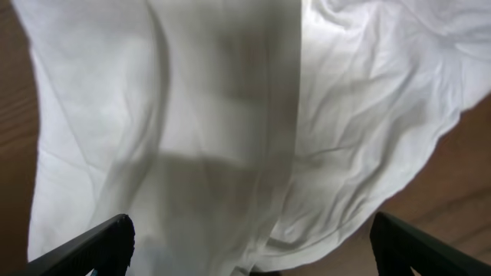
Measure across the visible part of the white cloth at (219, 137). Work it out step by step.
Actual size ≈ 36.8 cm
Opposite edges: (40, 137), (438, 137)
Size in the image = 438 - 40 = 398 px
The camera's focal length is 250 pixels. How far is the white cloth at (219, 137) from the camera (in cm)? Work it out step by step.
Distance from the camera = focal length × actual size / size in the image = 250 × 36.8 / 398 = 23.1 cm
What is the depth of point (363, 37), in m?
0.22
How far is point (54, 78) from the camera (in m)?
0.28
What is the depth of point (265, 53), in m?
0.23
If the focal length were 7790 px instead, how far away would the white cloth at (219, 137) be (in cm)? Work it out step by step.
Distance from the camera = focal length × actual size / size in the image = 7790 × 36.8 / 398 = 720.3 cm
